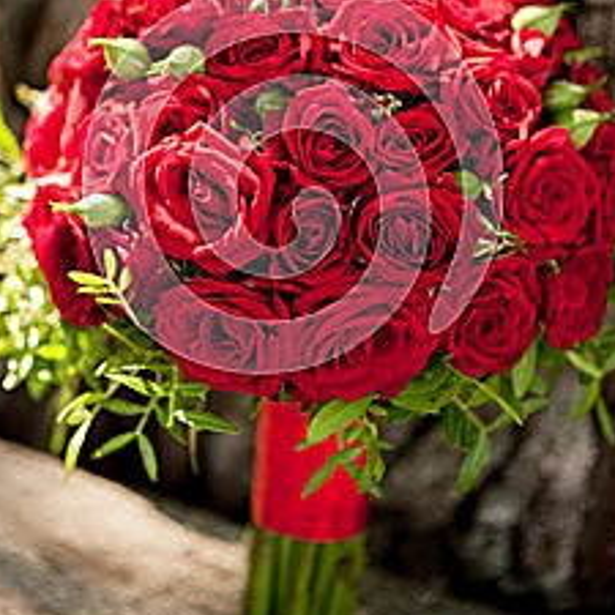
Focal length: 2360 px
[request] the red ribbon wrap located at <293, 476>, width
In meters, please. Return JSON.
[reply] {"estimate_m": 0.045}
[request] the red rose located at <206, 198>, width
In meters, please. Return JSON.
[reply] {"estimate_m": 0.054}
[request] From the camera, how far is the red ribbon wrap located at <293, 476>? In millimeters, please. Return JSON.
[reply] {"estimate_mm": 993}
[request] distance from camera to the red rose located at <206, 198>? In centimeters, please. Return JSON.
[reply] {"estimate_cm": 85.8}
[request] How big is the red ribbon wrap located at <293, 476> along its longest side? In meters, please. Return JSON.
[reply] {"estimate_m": 0.064}
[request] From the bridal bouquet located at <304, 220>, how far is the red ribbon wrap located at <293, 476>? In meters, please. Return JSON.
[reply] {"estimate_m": 0.177}
